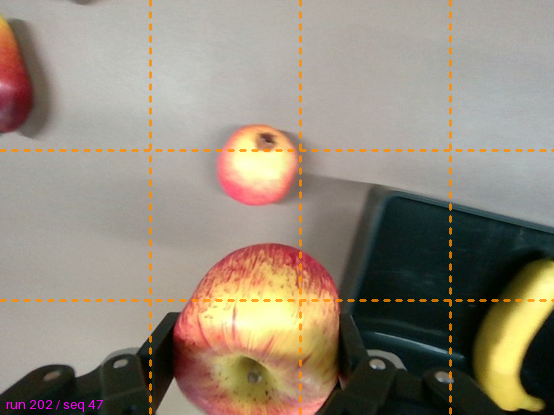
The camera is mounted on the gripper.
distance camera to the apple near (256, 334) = 11.9 centimetres
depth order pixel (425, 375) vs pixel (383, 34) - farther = Pixel (383, 34)
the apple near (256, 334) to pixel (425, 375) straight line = 5.6 centimetres
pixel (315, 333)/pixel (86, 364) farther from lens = Pixel (86, 364)
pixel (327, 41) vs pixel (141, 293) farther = Pixel (141, 293)
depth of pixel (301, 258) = 15.3 centimetres
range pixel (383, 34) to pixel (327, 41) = 5.4 centimetres
